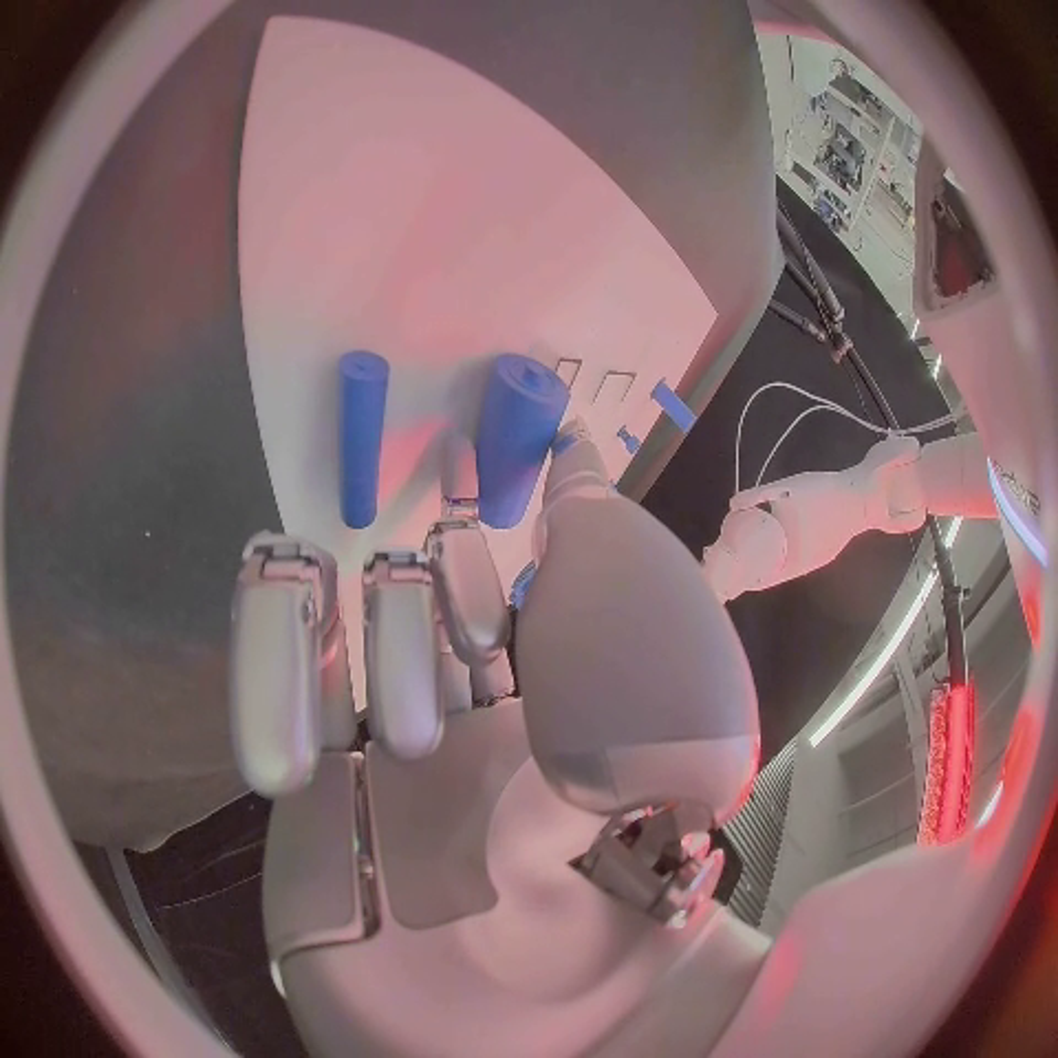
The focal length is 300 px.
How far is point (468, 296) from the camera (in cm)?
8.6
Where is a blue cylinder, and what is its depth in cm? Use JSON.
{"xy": [364, 375], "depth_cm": 6.8}
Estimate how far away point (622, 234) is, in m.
0.107
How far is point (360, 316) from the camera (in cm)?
6.7
